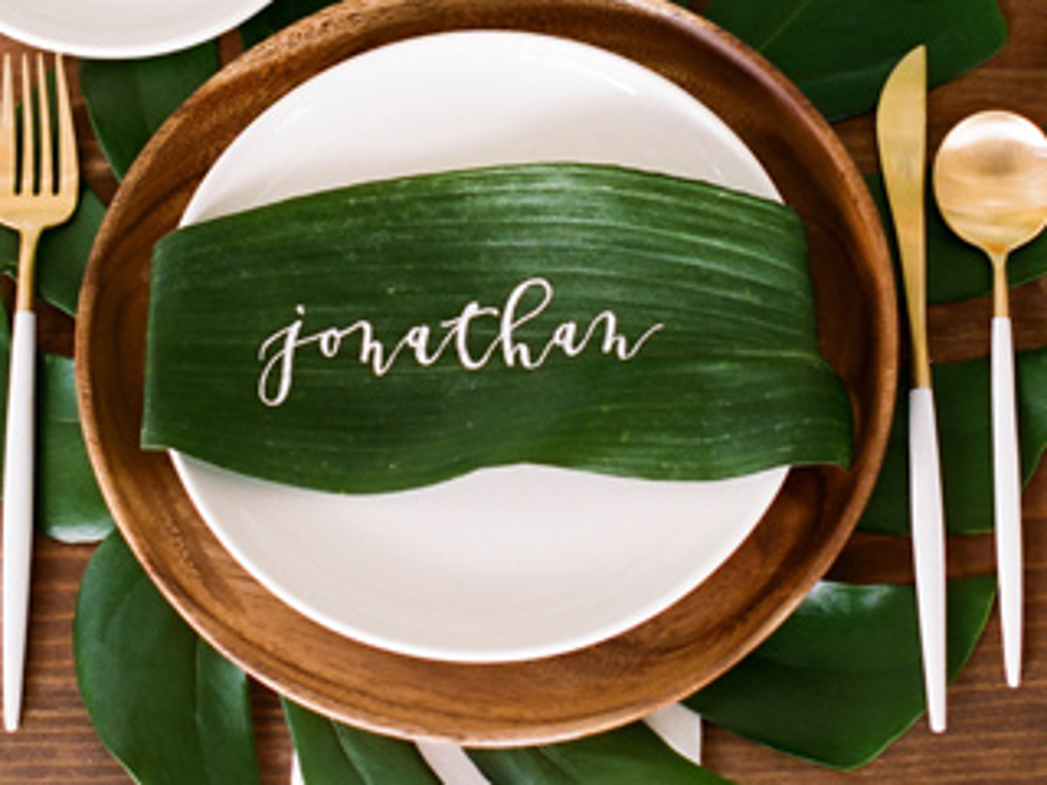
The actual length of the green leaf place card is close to 22.1 cm.
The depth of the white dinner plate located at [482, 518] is 86.2 cm.
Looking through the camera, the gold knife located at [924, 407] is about 87.4 cm away.
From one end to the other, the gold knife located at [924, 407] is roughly 23.2 cm.
